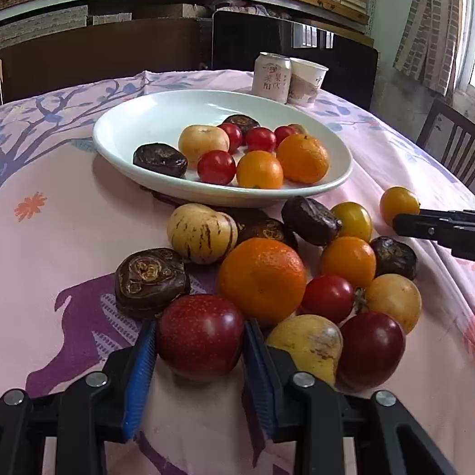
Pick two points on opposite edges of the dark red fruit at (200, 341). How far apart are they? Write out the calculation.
Real size ≈ 3.6 cm
Endpoints: (199, 380), (202, 294)
Size in the image = sqrt((202 - 199)^2 + (380 - 294)^2) = 86 px
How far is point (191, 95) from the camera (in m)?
0.328
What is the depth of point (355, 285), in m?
0.148
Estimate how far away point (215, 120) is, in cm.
32.2
